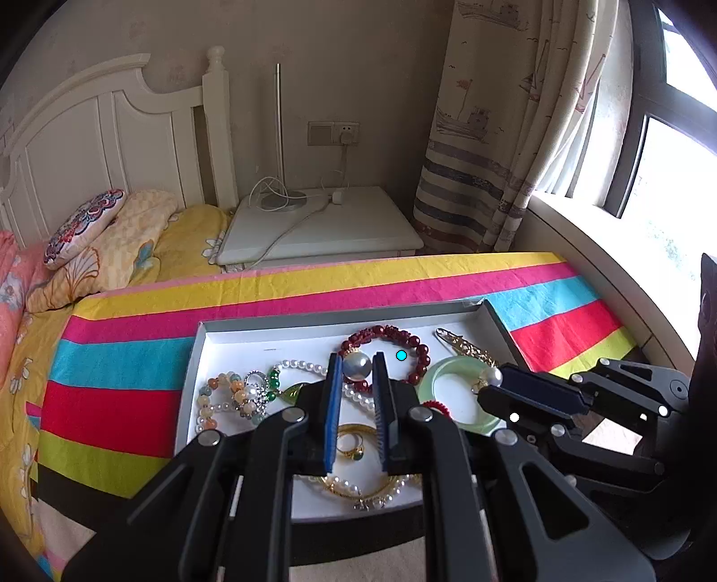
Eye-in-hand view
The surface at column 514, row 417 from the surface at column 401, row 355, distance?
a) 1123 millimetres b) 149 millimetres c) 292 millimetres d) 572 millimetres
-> b
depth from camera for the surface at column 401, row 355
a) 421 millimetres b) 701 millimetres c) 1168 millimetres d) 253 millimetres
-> d
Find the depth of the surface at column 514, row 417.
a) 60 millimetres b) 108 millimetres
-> b
